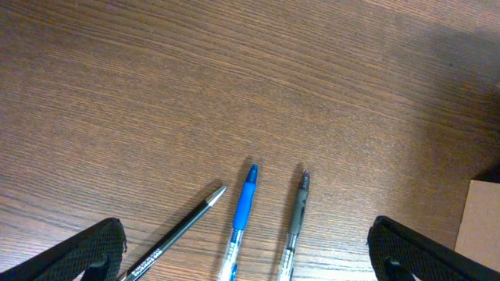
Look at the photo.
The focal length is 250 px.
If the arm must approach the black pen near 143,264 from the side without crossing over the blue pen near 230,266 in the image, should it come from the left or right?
Left
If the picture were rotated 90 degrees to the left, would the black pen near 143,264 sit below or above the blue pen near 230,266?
Below
